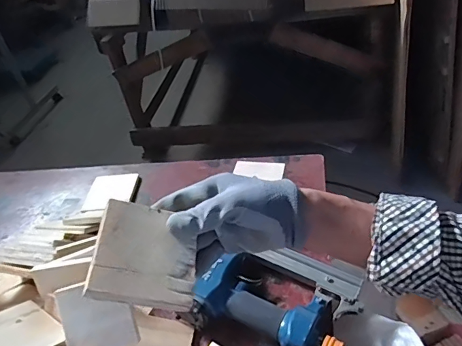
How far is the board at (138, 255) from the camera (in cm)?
36.9
